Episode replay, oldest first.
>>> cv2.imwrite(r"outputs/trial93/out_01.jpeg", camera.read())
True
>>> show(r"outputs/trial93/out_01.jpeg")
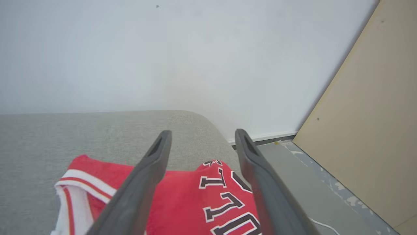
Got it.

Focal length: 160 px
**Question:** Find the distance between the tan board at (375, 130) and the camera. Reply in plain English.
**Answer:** I'd estimate 26.0 inches.

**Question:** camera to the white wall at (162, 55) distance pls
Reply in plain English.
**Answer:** Roughly 16.7 inches.

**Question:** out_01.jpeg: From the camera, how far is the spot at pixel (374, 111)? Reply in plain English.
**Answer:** Estimated at 25.9 inches.

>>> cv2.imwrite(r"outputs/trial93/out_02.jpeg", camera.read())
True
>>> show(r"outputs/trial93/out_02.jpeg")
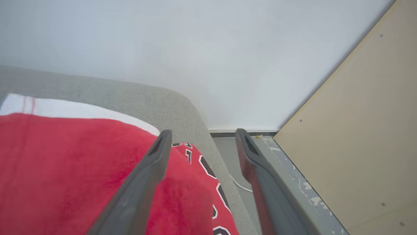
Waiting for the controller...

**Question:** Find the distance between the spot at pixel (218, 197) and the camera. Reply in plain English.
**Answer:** The camera is 7.8 inches from the spot at pixel (218, 197).

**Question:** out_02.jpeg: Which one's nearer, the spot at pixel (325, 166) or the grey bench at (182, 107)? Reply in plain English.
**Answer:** Looks like the grey bench at (182, 107).

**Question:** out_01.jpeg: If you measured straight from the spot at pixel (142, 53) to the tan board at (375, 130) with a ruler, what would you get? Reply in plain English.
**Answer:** The distance is about 37.3 inches.

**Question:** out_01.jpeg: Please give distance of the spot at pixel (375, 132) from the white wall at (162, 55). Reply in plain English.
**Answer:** They're about 35.4 inches apart.

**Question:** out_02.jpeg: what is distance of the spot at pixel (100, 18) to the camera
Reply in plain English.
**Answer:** 13.5 inches.

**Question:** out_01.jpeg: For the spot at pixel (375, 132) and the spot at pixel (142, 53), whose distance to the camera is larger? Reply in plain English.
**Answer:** The spot at pixel (375, 132).

